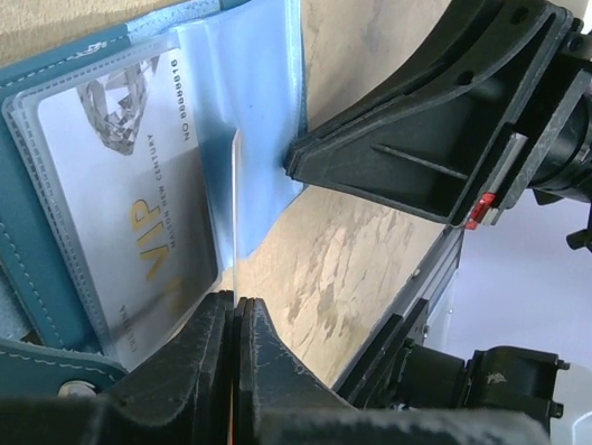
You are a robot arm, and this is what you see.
deeper of point (124, 357) and point (284, 174): point (284, 174)
deeper of point (388, 281) and point (366, 429): point (388, 281)
deeper of point (195, 52) and point (185, 363): point (195, 52)
point (124, 357) → point (284, 174) length: 108 millimetres
camera depth of point (10, 113): 97 millimetres
estimated 3D distance, point (185, 363) to point (195, 52): 98 millimetres
point (388, 281) to point (10, 113) dist: 392 millimetres
